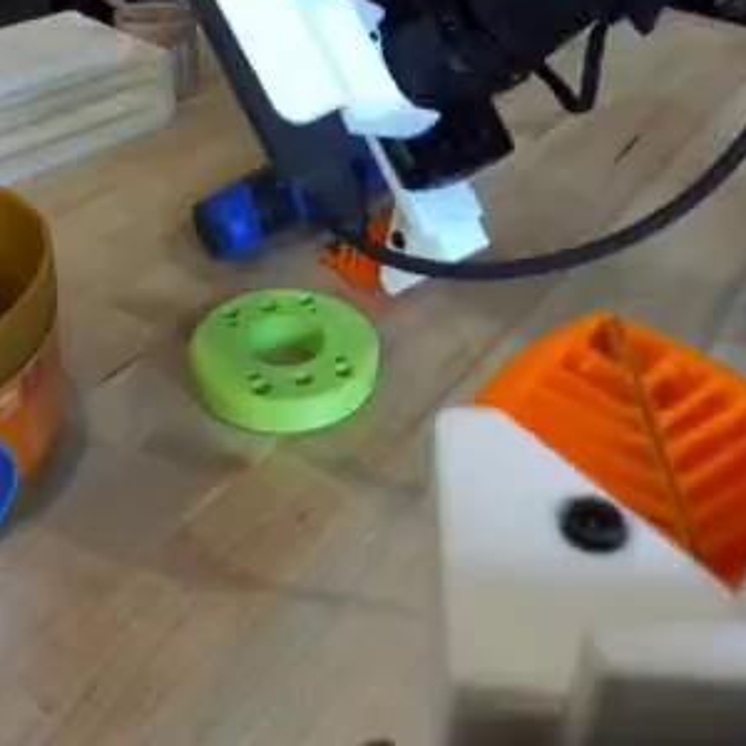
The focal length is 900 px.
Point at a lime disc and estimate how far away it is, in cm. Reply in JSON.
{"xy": [282, 351], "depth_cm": 43.5}
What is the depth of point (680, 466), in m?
0.13
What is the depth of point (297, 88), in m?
0.31
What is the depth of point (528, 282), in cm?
51.4
